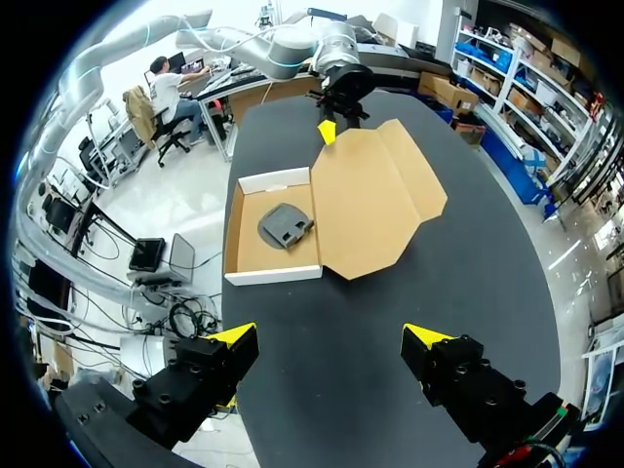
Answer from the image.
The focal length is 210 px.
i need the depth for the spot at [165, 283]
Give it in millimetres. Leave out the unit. 893
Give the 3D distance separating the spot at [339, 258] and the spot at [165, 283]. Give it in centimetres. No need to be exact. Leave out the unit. 114
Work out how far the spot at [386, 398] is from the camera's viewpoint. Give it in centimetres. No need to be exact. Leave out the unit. 23
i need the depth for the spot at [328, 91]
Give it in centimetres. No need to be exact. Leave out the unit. 29
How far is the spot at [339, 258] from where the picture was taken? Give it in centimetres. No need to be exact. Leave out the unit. 27
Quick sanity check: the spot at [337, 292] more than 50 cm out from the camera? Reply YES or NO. NO.
